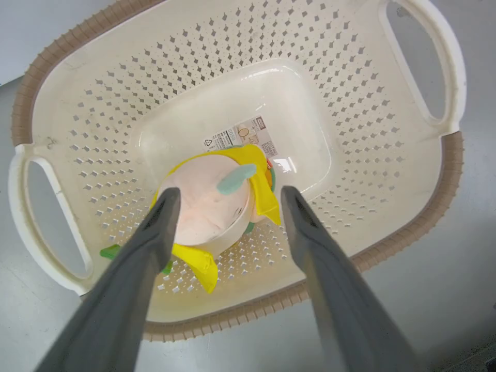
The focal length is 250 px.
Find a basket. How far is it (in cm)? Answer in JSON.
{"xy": [169, 70], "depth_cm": 27.4}
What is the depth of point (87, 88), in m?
0.23
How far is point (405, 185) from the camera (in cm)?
20.3
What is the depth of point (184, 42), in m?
0.24
